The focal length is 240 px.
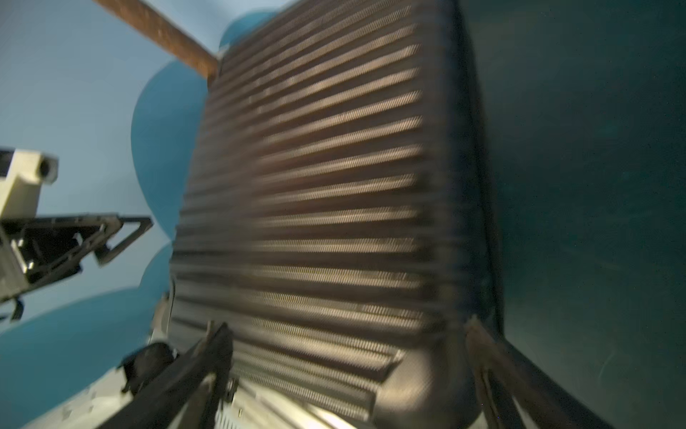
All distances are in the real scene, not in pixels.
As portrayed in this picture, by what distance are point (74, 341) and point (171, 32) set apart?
73.5cm

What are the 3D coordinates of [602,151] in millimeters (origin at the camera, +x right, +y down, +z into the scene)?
(298, -61, 273)

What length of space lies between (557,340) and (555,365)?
24 mm

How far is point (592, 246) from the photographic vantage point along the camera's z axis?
0.26m

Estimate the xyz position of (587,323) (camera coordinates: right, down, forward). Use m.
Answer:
(0.256, 0.111, 0.249)

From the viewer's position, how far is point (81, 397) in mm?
373

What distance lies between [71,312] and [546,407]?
3.030 feet

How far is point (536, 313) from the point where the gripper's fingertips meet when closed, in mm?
289

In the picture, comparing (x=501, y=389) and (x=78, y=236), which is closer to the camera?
(x=501, y=389)

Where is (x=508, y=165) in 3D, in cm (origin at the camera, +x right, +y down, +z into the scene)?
(22.4, -5.4, 32.1)

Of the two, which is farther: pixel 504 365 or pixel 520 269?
pixel 520 269

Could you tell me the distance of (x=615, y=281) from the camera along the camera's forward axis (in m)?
0.24

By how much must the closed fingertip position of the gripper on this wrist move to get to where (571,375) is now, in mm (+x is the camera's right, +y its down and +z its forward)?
(237, 110, 152)

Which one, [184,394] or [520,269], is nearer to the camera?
[184,394]

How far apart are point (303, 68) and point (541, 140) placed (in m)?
0.31

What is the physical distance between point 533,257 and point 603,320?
0.08 m

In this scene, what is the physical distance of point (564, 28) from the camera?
324mm

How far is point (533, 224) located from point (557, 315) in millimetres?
96

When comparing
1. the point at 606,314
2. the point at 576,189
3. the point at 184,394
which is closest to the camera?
the point at 184,394

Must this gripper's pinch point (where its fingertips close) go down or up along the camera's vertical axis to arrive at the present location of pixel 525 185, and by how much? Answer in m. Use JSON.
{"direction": "up", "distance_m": 0.078}

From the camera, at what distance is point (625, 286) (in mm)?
241

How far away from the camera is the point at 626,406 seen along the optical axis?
22.5cm

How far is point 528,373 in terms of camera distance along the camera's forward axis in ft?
0.23

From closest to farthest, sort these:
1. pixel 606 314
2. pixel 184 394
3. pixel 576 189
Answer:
pixel 184 394, pixel 606 314, pixel 576 189

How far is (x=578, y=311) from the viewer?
0.835 feet

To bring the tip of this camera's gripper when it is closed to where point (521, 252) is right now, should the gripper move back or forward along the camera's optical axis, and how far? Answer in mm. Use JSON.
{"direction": "forward", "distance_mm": 196}

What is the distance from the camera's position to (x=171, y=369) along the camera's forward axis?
75 mm
